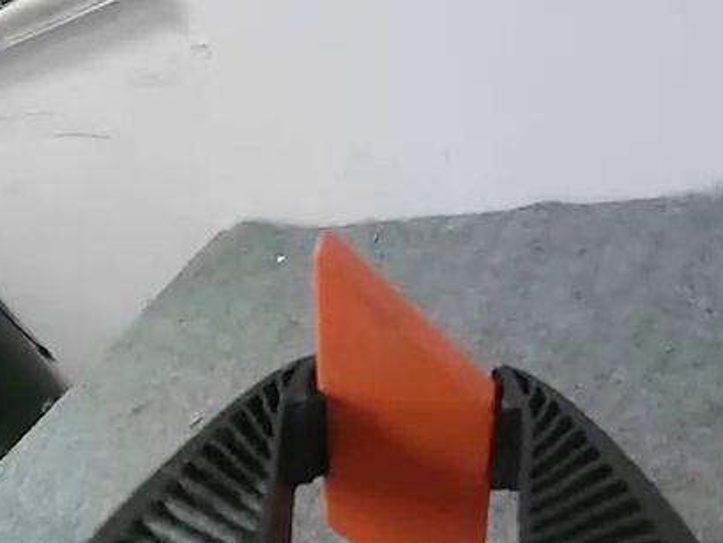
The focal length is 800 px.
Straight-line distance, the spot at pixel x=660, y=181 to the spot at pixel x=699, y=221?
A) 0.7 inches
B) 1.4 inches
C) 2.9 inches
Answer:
C) 2.9 inches
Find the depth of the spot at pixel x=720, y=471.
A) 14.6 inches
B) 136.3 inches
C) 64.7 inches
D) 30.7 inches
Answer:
A) 14.6 inches
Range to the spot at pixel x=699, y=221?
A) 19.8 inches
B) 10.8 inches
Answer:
A) 19.8 inches
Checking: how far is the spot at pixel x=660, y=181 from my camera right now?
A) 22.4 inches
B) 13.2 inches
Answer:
A) 22.4 inches
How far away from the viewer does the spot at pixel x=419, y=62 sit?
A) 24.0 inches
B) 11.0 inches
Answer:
A) 24.0 inches
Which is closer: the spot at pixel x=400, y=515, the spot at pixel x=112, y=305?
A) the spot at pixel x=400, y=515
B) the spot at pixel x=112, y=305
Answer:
A) the spot at pixel x=400, y=515
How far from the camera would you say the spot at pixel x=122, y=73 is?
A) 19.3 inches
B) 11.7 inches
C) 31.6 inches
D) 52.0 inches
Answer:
C) 31.6 inches
